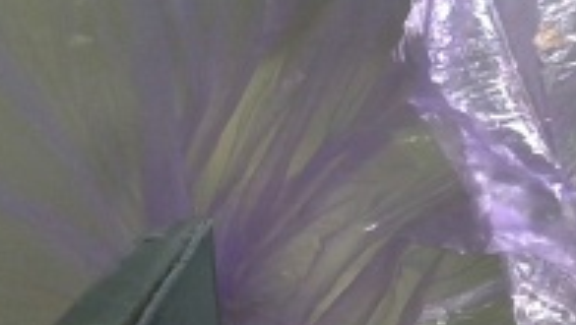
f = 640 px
Operator: Depth to the point at column 143, row 63, please.
Options: 235 mm | 529 mm | 156 mm | 353 mm
Robot: 156 mm
Operator: From where this photo was taken, how far away is the point at column 308, row 134?
Options: 73 mm | 312 mm | 151 mm | 646 mm
Robot: 151 mm
Operator: Can you tell how far the point at column 57, row 161 is from the camera?
Options: 92 mm | 161 mm
Robot: 161 mm
